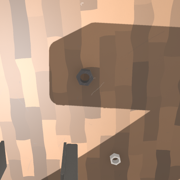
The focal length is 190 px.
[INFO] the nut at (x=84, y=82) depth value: 16.6 cm
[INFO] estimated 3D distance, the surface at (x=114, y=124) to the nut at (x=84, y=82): 5.2 cm
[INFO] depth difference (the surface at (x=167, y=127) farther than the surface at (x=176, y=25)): 3.0 cm
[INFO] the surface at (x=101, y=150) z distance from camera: 19.5 cm
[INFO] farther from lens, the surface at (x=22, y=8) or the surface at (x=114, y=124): the surface at (x=114, y=124)
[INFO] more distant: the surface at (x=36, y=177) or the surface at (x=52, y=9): the surface at (x=36, y=177)
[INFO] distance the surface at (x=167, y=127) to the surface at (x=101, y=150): 6.8 cm
